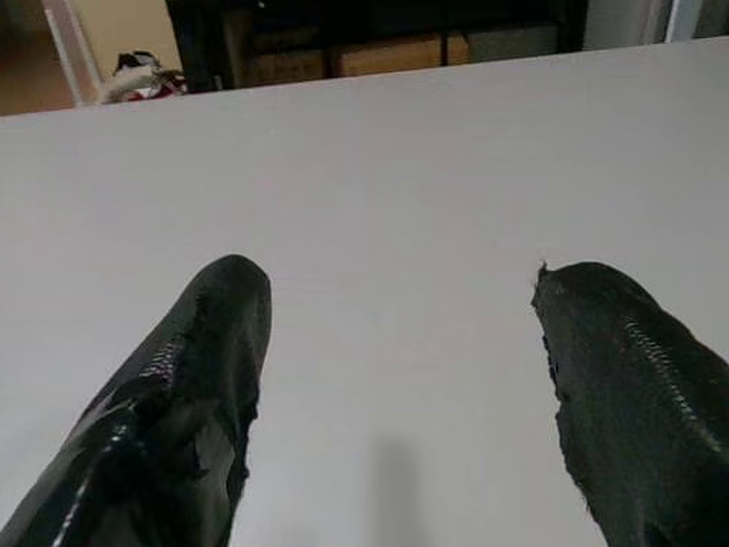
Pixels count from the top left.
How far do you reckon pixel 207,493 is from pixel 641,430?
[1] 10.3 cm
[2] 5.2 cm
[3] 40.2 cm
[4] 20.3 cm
2
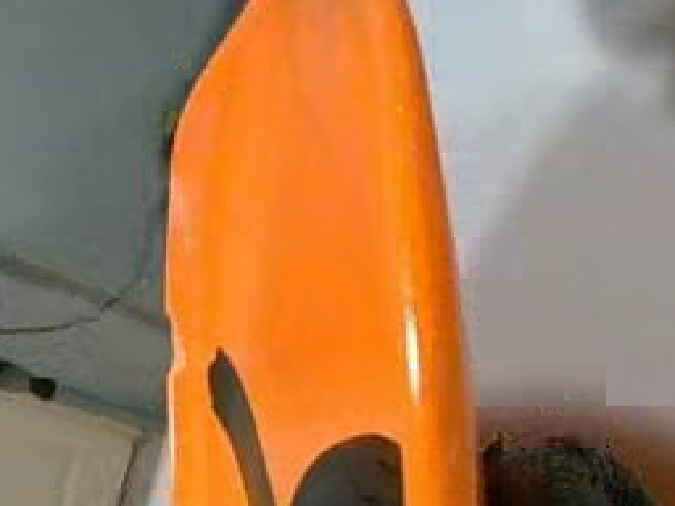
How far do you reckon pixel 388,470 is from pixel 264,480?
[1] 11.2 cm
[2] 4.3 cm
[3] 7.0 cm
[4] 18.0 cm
1
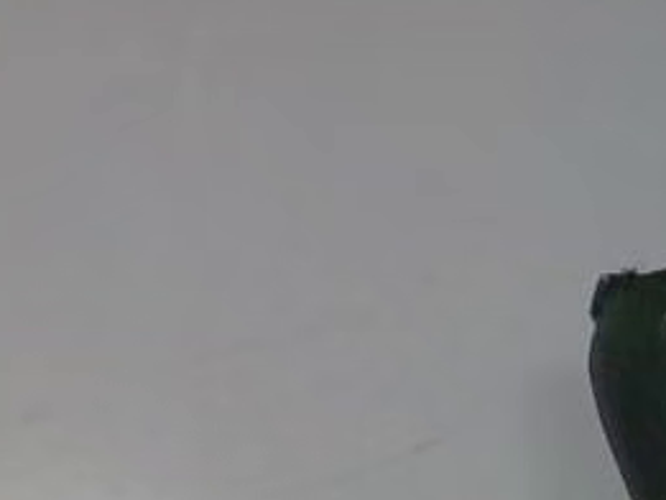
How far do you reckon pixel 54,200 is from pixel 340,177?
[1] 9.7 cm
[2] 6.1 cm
1
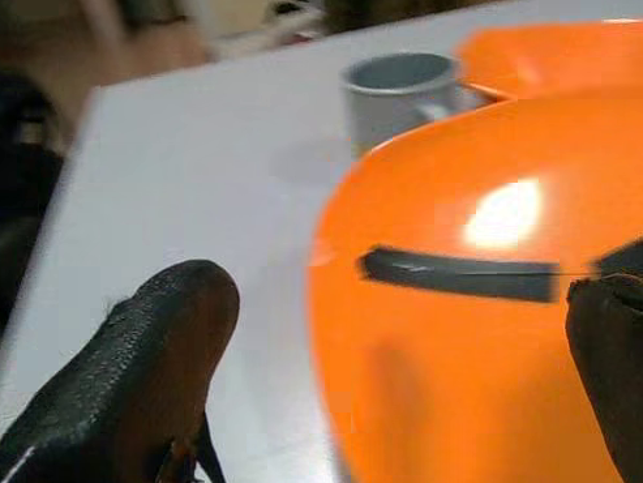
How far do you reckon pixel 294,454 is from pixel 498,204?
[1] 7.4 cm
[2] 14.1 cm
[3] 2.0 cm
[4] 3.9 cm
2
